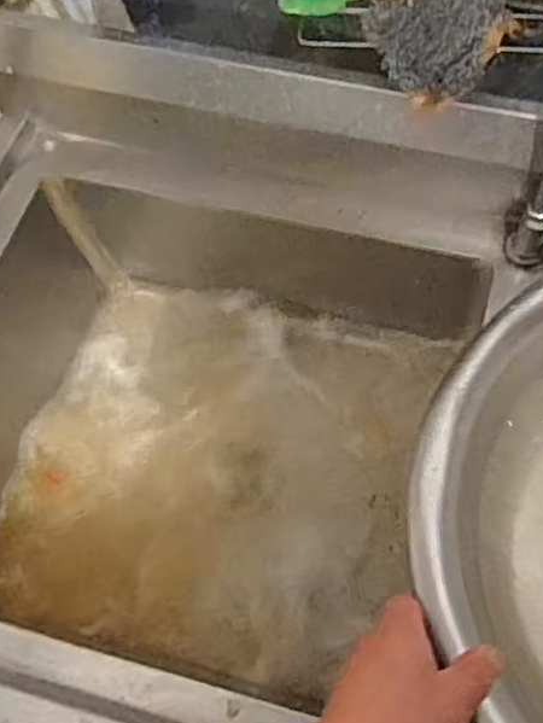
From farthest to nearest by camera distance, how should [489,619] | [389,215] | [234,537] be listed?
[234,537]
[389,215]
[489,619]

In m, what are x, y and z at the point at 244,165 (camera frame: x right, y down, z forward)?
(-0.026, -0.207, 0.764)

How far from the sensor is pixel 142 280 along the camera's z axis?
99.2cm

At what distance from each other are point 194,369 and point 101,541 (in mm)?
229

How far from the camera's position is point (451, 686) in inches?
15.62

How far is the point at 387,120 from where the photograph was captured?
641mm

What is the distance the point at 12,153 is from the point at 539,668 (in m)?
0.73

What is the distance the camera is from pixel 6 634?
62.7 cm

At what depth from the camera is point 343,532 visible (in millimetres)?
826

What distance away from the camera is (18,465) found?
0.89 metres

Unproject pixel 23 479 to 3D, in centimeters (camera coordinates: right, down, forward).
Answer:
(-28.6, 13.8, 88.5)

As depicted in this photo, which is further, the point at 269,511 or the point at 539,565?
the point at 269,511

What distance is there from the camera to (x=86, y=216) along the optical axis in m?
0.89

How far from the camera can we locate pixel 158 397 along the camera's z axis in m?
0.92

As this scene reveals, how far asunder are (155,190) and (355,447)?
1.224 feet

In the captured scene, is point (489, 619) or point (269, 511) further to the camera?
point (269, 511)

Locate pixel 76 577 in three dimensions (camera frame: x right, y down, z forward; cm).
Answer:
(-21.2, 24.0, 83.5)

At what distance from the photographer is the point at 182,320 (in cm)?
95.5

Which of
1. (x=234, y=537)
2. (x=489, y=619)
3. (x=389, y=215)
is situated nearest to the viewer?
(x=489, y=619)

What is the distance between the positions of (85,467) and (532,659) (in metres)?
0.56

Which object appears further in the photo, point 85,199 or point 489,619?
point 85,199

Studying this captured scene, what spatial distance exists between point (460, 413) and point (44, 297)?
1.827ft

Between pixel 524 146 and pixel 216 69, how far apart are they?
29.1cm
